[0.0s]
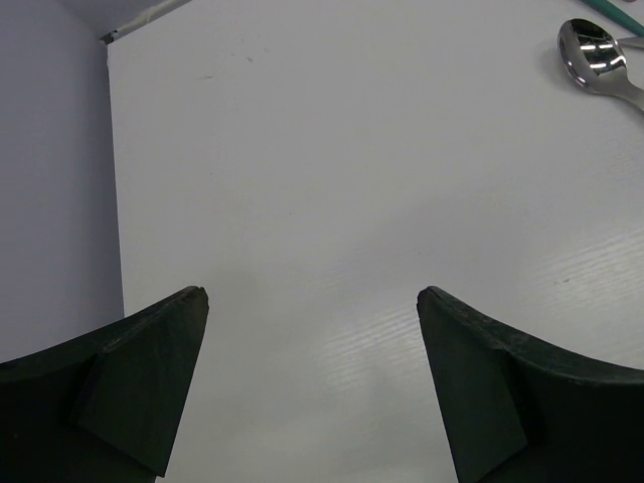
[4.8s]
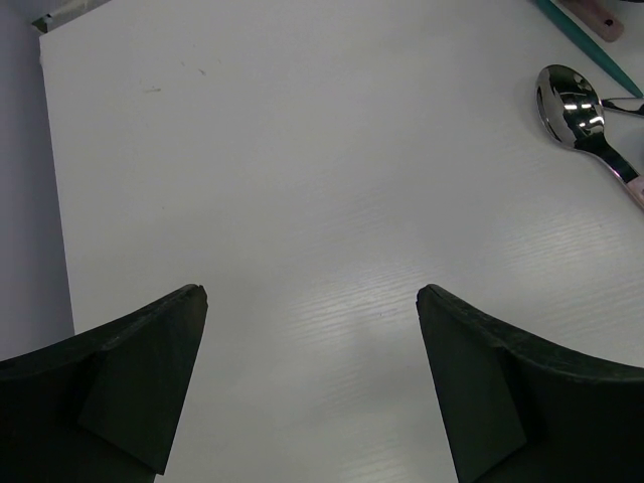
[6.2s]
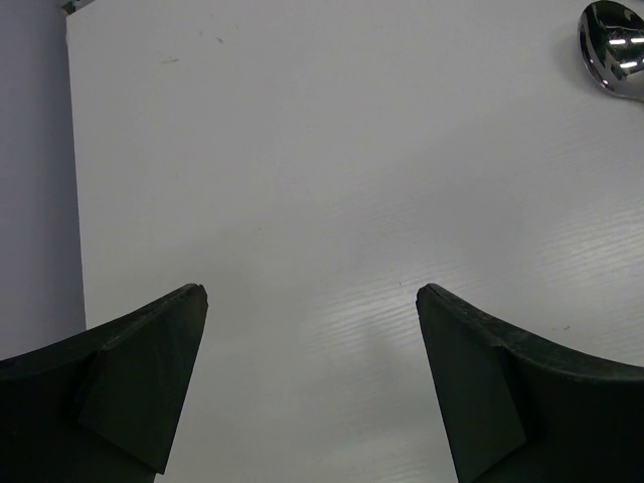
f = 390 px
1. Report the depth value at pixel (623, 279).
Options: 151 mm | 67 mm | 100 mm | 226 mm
226 mm
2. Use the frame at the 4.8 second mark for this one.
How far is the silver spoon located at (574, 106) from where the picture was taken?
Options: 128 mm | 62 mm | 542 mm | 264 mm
264 mm
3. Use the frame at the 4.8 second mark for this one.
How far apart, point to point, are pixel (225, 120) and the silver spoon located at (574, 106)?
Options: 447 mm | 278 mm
278 mm
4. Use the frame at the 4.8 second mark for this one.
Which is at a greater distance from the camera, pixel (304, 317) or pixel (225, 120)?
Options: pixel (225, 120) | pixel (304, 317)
pixel (225, 120)
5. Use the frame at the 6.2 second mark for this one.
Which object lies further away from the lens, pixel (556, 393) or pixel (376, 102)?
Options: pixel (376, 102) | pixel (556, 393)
pixel (376, 102)
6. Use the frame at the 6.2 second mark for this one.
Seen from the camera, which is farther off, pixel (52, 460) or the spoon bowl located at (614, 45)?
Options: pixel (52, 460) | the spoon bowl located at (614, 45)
the spoon bowl located at (614, 45)
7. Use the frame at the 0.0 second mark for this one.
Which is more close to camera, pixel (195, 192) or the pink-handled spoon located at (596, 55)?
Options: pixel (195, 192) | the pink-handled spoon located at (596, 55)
the pink-handled spoon located at (596, 55)
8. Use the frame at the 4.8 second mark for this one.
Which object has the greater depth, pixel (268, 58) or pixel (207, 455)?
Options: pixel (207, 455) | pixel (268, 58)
pixel (268, 58)
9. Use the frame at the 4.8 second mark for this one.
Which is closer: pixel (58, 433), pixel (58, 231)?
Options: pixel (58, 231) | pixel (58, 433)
pixel (58, 433)
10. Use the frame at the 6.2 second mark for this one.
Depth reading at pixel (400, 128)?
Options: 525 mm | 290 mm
290 mm
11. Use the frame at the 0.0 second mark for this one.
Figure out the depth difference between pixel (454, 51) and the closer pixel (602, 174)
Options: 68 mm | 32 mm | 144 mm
68 mm
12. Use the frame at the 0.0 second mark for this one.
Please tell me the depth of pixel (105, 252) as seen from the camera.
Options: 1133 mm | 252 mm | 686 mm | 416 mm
416 mm
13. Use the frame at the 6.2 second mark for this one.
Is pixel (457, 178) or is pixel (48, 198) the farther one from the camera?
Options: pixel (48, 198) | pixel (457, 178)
pixel (48, 198)
